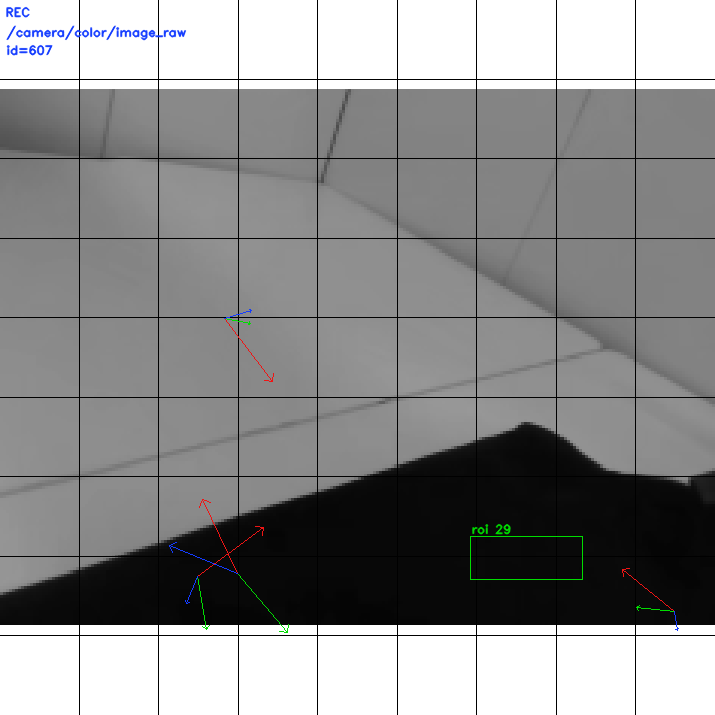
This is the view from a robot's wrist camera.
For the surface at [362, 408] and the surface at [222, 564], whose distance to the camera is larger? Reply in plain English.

The surface at [362, 408], by depth.

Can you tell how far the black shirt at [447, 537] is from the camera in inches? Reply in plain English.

Its depth is about 16.7 inches.

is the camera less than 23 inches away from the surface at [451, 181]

No

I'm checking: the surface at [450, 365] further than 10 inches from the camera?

Yes

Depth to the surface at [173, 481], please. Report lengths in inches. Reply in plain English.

Around 15.5 inches.

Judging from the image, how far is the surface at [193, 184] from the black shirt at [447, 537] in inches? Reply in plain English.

It comes to 27.5 inches.

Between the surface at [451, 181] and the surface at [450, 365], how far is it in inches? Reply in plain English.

Somewhere around 18.7 inches.

